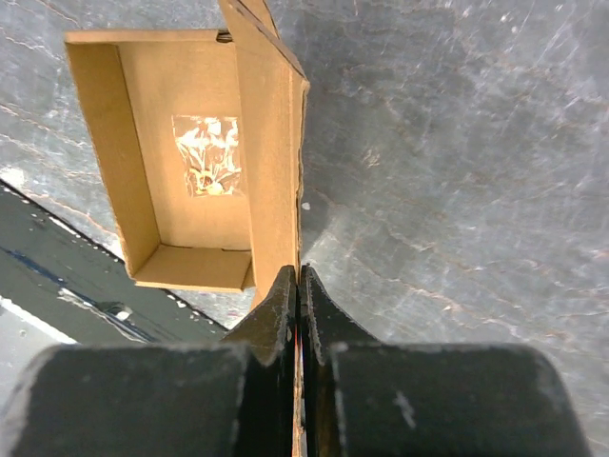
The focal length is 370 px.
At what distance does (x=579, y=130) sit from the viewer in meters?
0.271

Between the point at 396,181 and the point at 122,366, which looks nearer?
the point at 122,366

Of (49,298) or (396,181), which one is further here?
(49,298)

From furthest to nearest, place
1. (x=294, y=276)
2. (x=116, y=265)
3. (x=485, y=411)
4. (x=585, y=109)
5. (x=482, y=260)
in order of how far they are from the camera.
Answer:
(x=116, y=265) > (x=482, y=260) > (x=585, y=109) > (x=294, y=276) > (x=485, y=411)

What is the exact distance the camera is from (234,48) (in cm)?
25.5

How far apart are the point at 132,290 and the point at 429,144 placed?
0.302 metres

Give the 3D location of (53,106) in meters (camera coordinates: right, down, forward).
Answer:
(-0.206, -0.102, 0.305)

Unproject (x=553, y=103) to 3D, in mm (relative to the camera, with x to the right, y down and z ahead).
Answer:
(181, -91, 266)

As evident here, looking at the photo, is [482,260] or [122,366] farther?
[482,260]

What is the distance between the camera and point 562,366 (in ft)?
1.126

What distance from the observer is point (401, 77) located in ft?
0.889

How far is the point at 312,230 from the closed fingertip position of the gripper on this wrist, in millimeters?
173

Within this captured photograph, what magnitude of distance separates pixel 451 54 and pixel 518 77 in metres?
0.051

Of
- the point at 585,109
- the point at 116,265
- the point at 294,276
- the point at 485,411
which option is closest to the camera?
the point at 485,411

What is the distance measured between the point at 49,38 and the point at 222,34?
0.577ft

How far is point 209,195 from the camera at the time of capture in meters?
0.310

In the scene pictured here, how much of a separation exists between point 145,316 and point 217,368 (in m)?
0.377

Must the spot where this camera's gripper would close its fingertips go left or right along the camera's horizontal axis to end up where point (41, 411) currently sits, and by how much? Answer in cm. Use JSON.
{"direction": "left", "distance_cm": 1.9}

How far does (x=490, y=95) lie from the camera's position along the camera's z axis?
0.269 metres

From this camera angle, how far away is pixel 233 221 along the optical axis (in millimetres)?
321

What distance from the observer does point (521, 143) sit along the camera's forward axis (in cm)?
27.8

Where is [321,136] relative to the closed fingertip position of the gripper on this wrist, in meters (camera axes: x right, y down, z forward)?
(0.017, -0.091, 0.142)

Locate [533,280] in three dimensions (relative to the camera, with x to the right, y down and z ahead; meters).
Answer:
(0.198, 0.044, 0.316)

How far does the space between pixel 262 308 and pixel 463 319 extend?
0.291 metres

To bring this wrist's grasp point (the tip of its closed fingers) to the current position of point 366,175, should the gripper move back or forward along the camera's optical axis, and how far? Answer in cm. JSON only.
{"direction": "forward", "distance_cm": 15.0}

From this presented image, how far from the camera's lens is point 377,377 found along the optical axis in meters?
0.032

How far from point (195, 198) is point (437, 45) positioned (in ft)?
0.718
